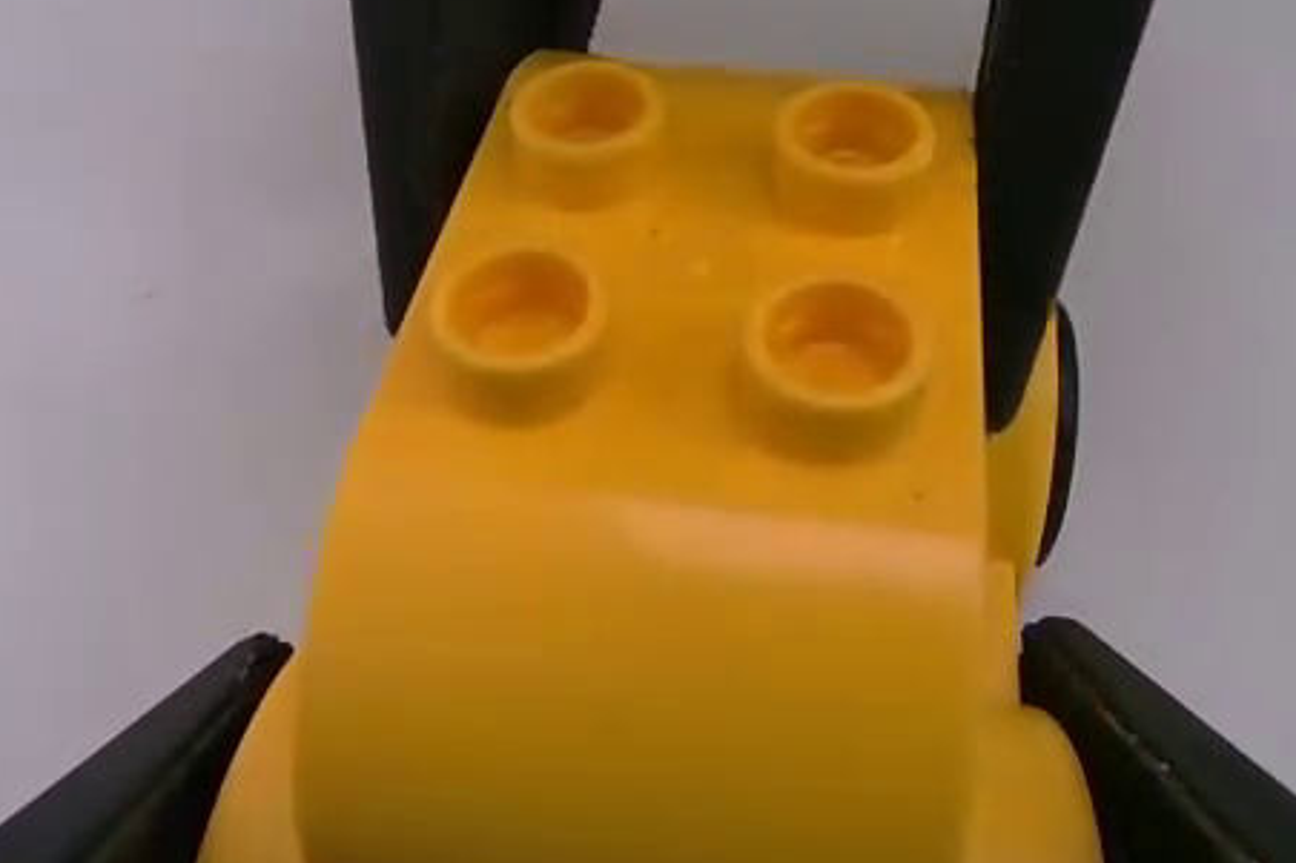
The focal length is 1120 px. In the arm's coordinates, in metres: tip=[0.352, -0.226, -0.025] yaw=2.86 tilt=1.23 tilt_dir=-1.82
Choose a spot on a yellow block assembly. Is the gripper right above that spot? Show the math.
Yellow block assembly: at (635, 721)
Spot straight below the gripper: (663, 692)
Error right in the picture ≈ 0.002 m
Error up in the picture ≈ -0.019 m
Picture right, in the arm's axes = (cos(yaw), sin(yaw)) = (cos(2.86), sin(2.86)) = (-0.961, 0.278)
Picture up, in the arm's axes = (-sin(yaw), cos(yaw)) = (-0.278, -0.961)
Move = error right × picture right + error up × picture up = 0.002 × (-0.961, 0.278) + (-0.019) × (-0.278, -0.961) = (0.003, 0.019) m
Goal = tip + move = (0.352, -0.226) + (0.003, 0.019) = (0.355, -0.207) m
Length of the move = √(0.003² + 0.019²) = 0.019 m
Lined up (within 0.02 m)? 0.019 < 0.02, so yes
